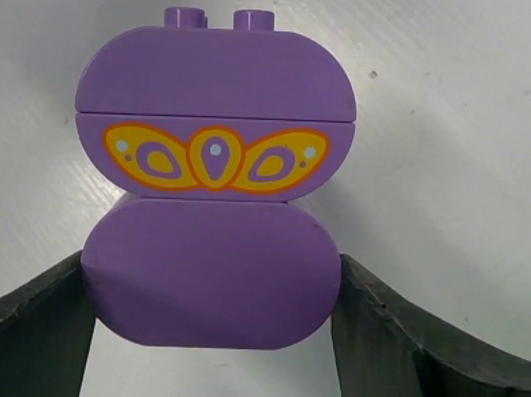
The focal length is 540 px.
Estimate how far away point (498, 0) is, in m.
0.220
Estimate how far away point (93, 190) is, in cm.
24.8
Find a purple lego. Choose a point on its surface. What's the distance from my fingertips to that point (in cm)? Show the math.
Where the fingertips would meet: pixel (212, 265), depth ~ 14.9 cm
Purple lego: pixel (216, 126), depth ~ 11.6 cm
Ahead = object depth - fingertip depth = 11.6 - 14.9 = -3.3 cm
Right of the fingertips ~ 0.2 cm
Down from the fingertips ~ -3.4 cm
Straight-line distance = sqrt(ahead**2 + right**2 + down**2) = sqrt((-3.3)**2 + 0.2**2 + (-3.4)**2) = 4.7 cm
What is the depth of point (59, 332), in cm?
11.4
